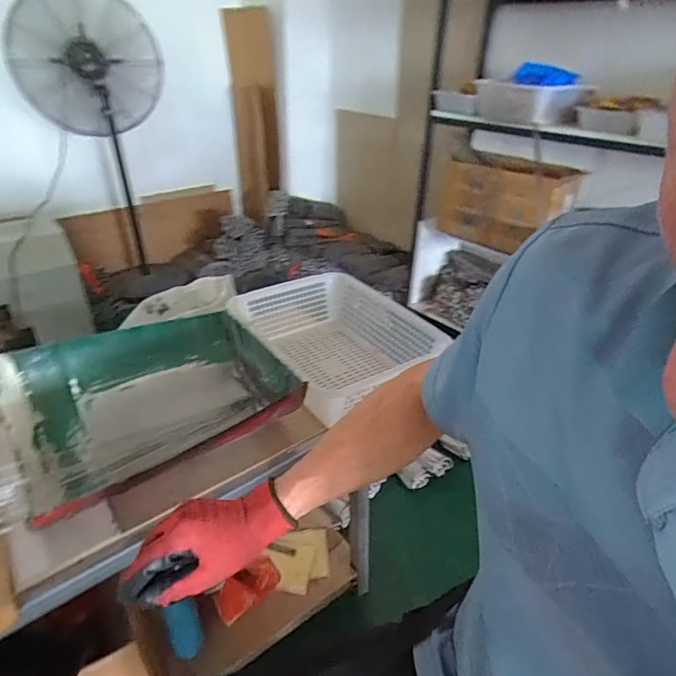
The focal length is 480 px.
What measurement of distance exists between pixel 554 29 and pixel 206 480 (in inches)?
50.93

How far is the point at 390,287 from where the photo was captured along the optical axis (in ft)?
6.260

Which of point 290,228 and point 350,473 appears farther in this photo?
point 290,228

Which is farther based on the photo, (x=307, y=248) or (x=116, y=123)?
(x=307, y=248)

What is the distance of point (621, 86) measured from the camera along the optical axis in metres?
1.312

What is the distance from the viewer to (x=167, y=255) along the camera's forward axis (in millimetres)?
2460

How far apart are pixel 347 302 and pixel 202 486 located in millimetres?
497

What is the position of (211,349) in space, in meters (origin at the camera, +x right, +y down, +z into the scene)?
(-0.234, 0.021, 0.887)

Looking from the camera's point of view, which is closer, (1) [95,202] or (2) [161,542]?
(2) [161,542]

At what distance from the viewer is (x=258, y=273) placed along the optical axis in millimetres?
2249

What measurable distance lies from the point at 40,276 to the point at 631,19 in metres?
1.893

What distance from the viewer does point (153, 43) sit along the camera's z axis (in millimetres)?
1578

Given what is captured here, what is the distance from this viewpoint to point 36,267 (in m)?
1.630

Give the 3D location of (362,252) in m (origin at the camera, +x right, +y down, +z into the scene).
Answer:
(0.108, -0.374, 2.103)

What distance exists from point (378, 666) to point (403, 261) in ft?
5.393

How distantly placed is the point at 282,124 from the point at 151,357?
1569mm

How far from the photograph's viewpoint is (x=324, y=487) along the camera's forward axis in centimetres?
49.0

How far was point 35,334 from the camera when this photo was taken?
1788 mm

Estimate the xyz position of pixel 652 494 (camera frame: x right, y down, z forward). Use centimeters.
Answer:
(12.4, 6.2, 19.0)

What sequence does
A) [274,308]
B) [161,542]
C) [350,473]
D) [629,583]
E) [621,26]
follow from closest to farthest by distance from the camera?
[629,583]
[161,542]
[350,473]
[274,308]
[621,26]

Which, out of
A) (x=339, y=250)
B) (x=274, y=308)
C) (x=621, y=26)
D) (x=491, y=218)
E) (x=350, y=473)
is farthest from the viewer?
(x=339, y=250)

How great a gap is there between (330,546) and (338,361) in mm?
432

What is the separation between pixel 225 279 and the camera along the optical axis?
4.369 ft
